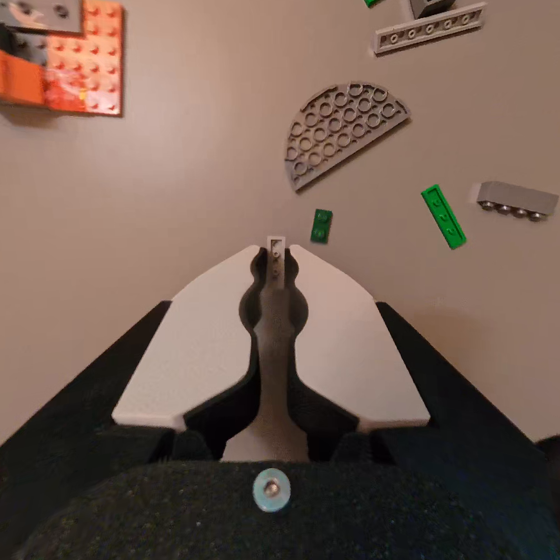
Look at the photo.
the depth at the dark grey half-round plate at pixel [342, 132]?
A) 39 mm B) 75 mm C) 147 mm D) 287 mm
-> C)
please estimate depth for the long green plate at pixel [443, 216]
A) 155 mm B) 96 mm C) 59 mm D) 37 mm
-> A)
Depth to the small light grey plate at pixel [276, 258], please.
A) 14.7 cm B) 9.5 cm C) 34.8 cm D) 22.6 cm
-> A)
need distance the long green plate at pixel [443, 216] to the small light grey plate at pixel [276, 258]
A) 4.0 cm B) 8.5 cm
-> B)
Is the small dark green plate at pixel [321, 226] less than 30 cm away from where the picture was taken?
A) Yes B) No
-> A)
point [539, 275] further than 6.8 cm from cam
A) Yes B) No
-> A)
